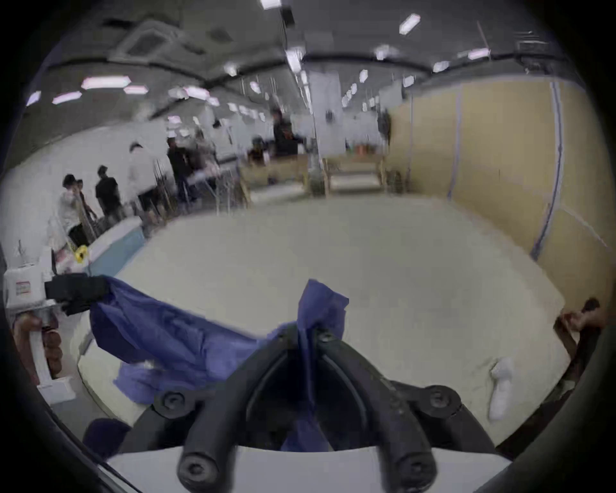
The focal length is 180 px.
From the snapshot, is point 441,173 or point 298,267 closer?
point 298,267

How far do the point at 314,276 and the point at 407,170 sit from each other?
94.50 inches

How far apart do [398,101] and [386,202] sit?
257.3 centimetres

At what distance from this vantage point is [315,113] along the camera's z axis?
5232mm

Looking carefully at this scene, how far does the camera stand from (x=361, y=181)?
1611 mm

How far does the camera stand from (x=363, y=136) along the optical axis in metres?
5.730

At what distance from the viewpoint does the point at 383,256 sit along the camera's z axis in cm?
54.6

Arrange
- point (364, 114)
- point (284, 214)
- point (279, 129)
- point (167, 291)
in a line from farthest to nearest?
point (364, 114), point (279, 129), point (284, 214), point (167, 291)

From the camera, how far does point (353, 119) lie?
17.823ft

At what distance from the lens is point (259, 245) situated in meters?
0.679

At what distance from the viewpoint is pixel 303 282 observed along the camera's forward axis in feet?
1.604

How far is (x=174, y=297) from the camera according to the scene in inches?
18.38

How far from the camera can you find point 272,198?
1.374 metres

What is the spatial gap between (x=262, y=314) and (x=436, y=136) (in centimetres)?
210.7

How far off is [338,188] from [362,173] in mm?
603

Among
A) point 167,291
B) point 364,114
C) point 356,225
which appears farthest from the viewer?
point 364,114

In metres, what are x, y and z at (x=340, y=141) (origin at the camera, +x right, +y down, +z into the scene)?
(1.158, -3.759, 5.701)

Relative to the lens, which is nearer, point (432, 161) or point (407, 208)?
point (407, 208)

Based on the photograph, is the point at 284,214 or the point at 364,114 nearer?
the point at 284,214

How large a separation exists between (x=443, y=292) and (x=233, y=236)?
2.659 feet

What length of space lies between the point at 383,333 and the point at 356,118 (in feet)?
23.625

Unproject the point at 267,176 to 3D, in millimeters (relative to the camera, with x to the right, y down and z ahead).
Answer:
(-276, -473, 1142)

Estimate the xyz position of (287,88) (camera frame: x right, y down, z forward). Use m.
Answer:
(-0.781, -6.097, 5.227)
